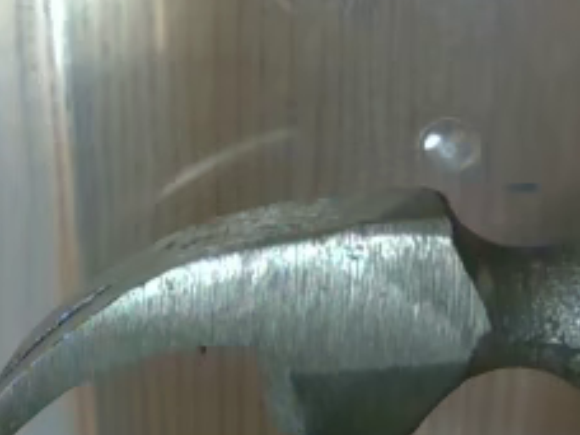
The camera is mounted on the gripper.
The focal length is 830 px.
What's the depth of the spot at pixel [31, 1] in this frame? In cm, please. 17.0 centimetres.
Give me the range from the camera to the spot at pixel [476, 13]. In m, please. 0.154 metres.
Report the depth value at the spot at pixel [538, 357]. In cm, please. 7.2 centimetres.
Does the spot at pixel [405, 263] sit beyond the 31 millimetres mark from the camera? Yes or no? Yes.
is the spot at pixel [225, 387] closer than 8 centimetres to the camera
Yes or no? No.
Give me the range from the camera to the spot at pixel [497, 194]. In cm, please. 16.2 centimetres.
